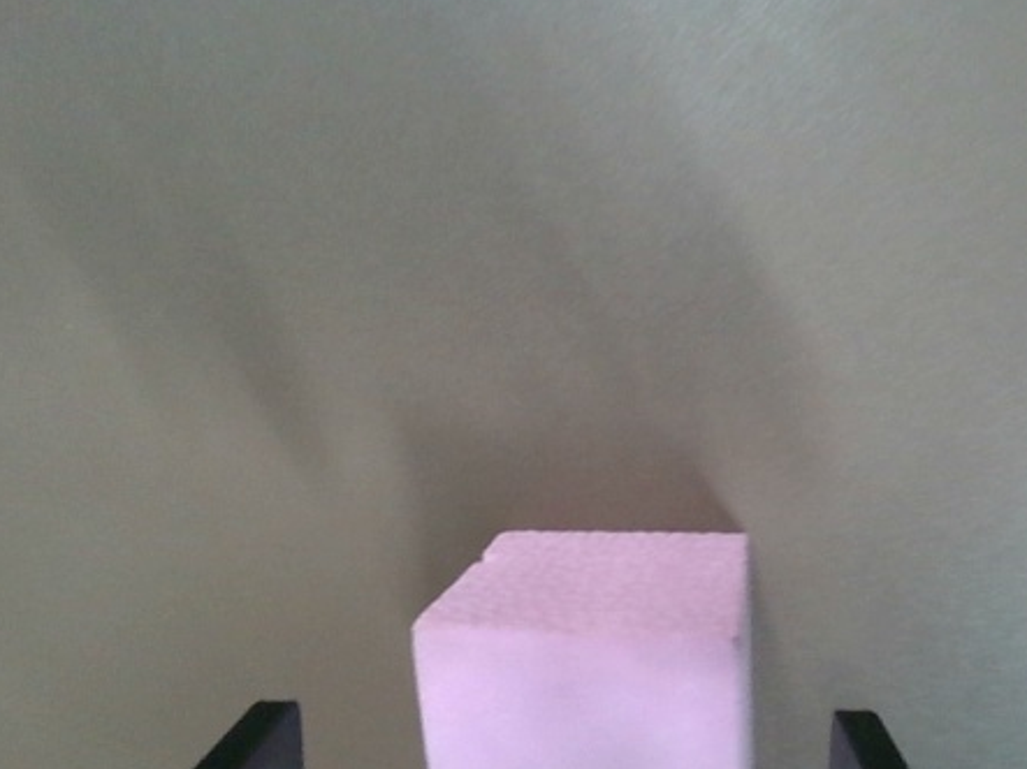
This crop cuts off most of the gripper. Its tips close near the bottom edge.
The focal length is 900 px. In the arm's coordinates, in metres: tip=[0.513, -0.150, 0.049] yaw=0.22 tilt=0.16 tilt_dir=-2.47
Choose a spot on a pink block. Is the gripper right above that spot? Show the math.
Pink block: at (583, 663)
Going straight down, the gripper lands at: (567, 756)
Error right in the image ≈ 0.004 m
Error up in the image ≈ 0.019 m
Image right, in the arm's axes = (cos(yaw), sin(yaw)) = (cos(0.22), sin(0.22)) = (0.976, 0.218)
Image up, in the arm's axes = (-sin(yaw), cos(yaw)) = (-0.218, 0.976)
Move = error right * image right + error up * image up = 0.004 * (0.976, 0.218) + 0.019 * (-0.218, 0.976) = (0.000, 0.019) m
New position = tip + move = (0.513, -0.150) + (0.000, 0.019) = (0.513, -0.131) m
Distance to move = sqrt(0.000^2 + 0.019^2) = 0.019 m
Lined up (within 0.02 m)? 0.019 < 0.02, so yes
